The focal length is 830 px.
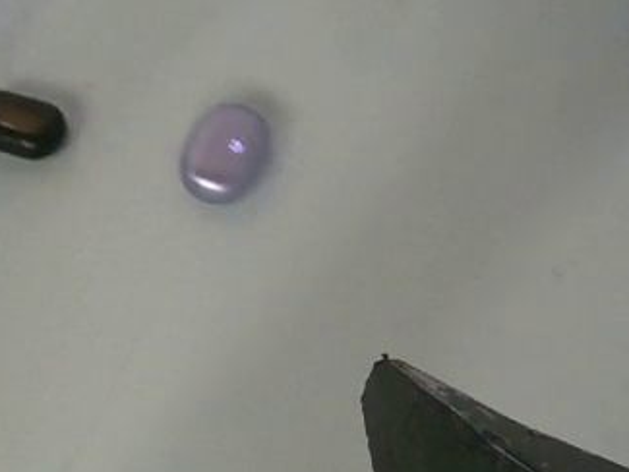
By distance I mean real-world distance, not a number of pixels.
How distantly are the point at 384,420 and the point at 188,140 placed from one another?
1.240 ft

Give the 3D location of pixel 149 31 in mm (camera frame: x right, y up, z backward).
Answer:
(-110, 137, -553)

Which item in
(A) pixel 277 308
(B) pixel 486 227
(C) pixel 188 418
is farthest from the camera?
(B) pixel 486 227

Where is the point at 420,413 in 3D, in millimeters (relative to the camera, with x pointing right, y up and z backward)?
(15, -26, -128)

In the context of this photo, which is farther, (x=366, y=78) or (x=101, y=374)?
(x=366, y=78)

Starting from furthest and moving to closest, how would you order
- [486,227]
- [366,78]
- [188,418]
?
[366,78]
[486,227]
[188,418]

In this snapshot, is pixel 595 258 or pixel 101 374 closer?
pixel 101 374

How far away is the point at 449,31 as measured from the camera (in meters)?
0.568

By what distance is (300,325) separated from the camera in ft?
1.562

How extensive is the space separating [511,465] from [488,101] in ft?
1.532

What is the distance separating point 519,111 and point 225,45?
18.6cm

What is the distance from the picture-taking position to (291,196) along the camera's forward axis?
51.0cm

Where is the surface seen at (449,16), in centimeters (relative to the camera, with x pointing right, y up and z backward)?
(8.2, 14.0, -57.4)

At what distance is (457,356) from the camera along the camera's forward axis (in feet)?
1.565

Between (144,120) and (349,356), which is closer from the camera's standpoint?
(349,356)

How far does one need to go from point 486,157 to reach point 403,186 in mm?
53

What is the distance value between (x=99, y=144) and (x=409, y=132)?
0.190 meters

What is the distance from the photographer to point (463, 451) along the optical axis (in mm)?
111

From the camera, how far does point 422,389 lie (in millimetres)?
129

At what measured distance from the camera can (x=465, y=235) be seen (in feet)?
1.667

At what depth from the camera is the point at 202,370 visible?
46.0 centimetres

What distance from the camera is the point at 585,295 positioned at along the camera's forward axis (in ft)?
1.636
